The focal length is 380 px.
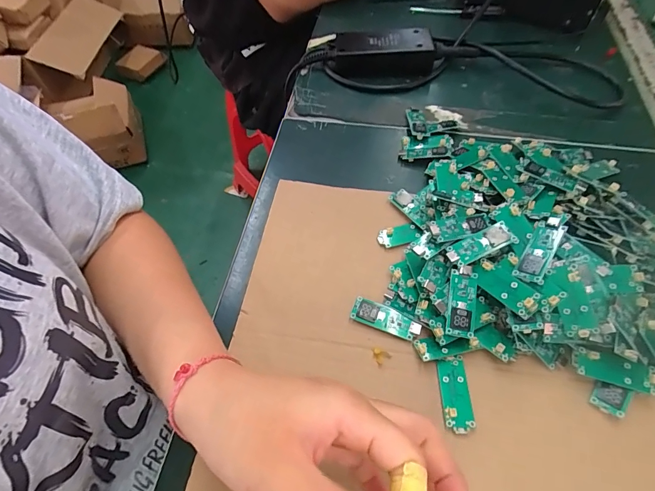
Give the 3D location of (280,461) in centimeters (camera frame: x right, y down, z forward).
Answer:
(-1.9, 8.6, 15.1)

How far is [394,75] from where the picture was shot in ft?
1.46

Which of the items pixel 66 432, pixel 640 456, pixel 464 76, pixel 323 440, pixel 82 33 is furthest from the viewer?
pixel 82 33

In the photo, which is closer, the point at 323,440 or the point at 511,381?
the point at 323,440

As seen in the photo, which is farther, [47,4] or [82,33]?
[82,33]

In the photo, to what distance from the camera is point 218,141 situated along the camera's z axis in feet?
4.61

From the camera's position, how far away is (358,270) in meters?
0.31

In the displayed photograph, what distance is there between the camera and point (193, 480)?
229 millimetres

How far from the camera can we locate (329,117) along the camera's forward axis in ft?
1.36

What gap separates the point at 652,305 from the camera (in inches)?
10.12

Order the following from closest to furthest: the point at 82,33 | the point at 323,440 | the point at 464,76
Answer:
the point at 323,440, the point at 464,76, the point at 82,33

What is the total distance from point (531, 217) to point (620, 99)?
10.23 inches

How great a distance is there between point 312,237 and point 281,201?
1.95 inches

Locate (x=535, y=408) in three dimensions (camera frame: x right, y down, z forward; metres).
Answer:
(0.139, 0.109, 0.253)

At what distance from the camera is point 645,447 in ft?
0.77

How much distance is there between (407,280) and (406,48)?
0.29 metres

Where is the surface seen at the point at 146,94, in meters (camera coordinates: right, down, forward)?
(-0.707, -0.590, 1.485)

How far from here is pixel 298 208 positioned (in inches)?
13.73

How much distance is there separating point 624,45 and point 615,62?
4.4 centimetres

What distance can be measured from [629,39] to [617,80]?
0.10m

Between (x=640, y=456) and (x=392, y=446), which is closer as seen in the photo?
(x=392, y=446)

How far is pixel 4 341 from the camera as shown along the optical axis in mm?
166

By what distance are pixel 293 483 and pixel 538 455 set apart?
177mm
